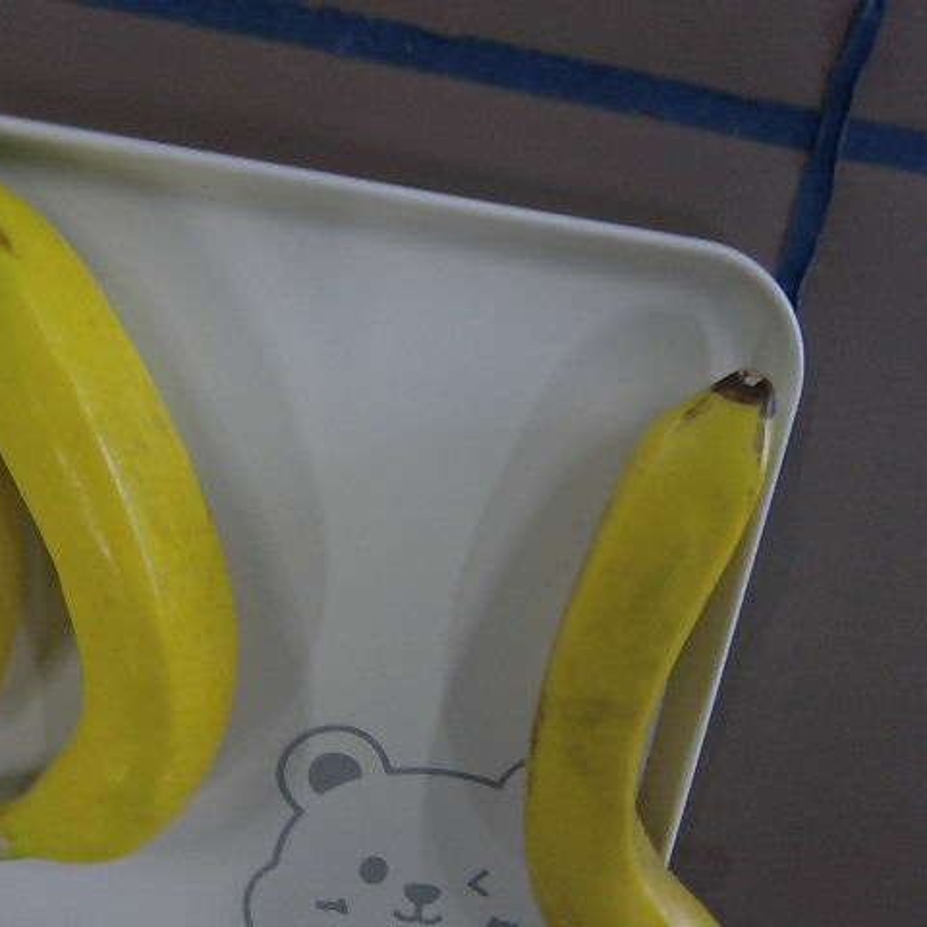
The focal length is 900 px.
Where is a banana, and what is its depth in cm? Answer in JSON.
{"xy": [51, 371], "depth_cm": 20.3}
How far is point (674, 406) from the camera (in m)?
0.242
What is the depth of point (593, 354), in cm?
24.2
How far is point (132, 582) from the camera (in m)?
0.216
